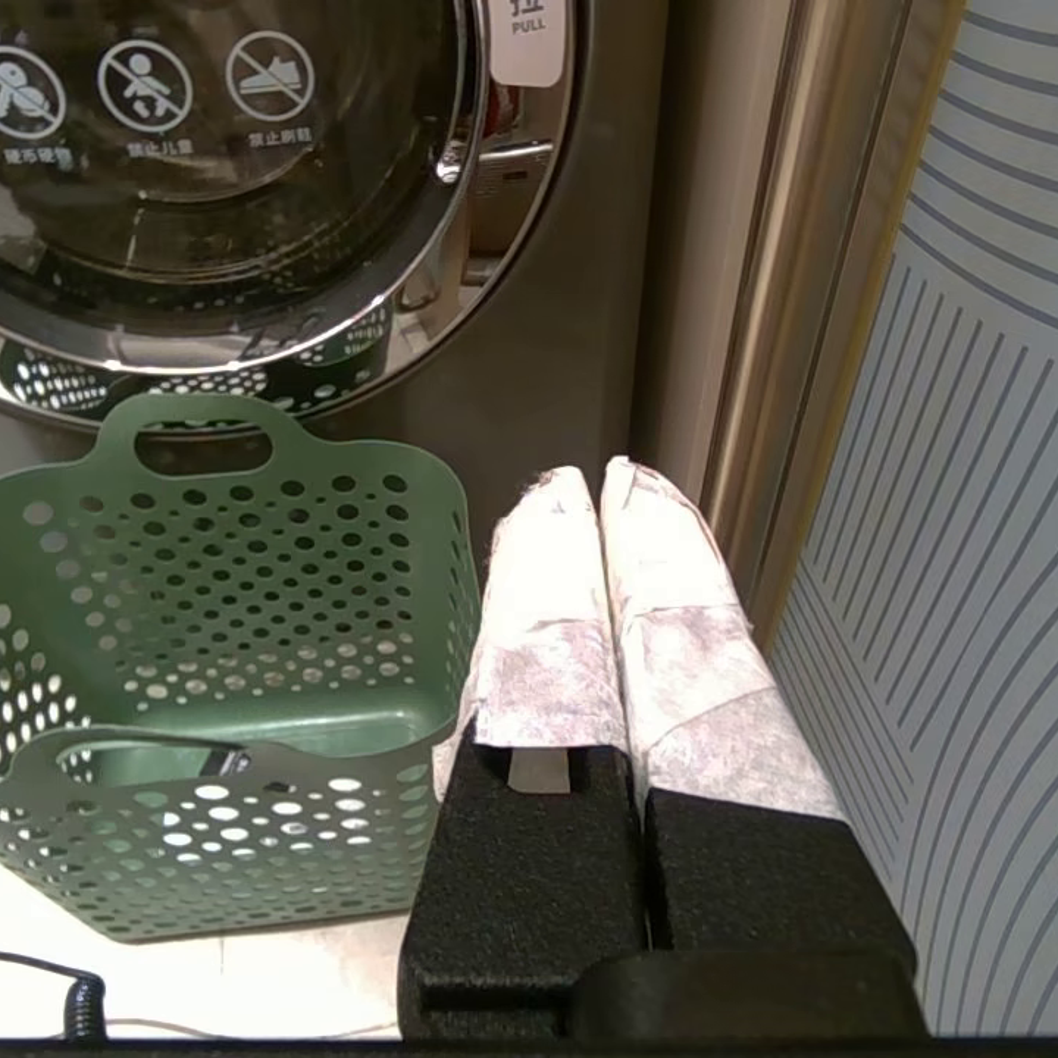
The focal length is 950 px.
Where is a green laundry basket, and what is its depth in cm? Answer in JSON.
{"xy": [171, 666], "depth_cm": 84.6}
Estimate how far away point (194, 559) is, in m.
0.771
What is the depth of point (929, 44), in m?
0.302
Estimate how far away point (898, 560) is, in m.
0.377
